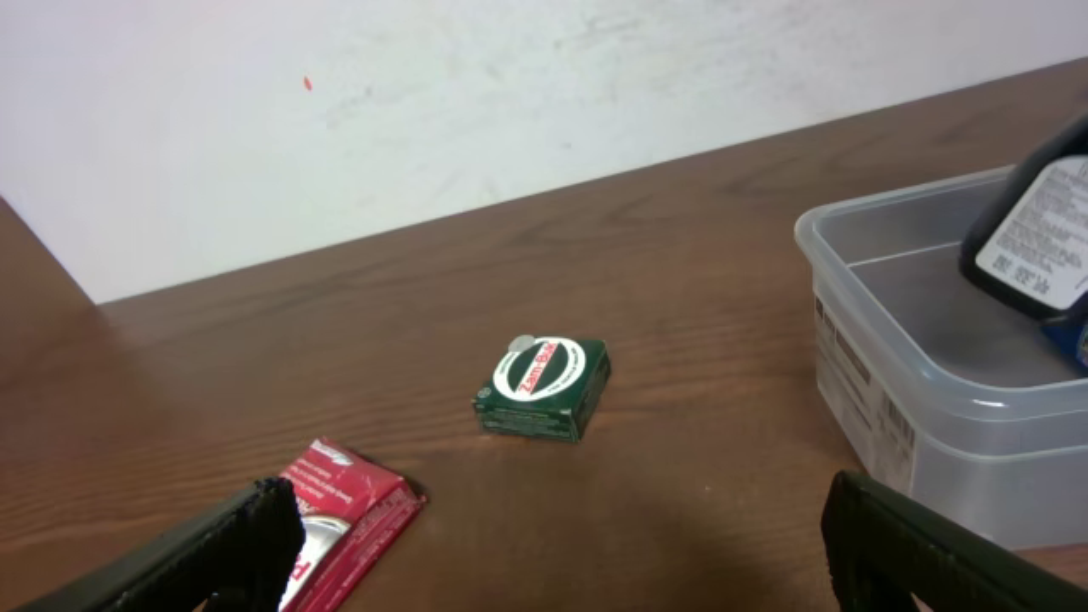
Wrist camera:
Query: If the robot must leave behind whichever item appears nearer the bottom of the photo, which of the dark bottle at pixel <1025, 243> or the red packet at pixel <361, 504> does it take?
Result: the dark bottle
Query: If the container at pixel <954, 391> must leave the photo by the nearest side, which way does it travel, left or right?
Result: right
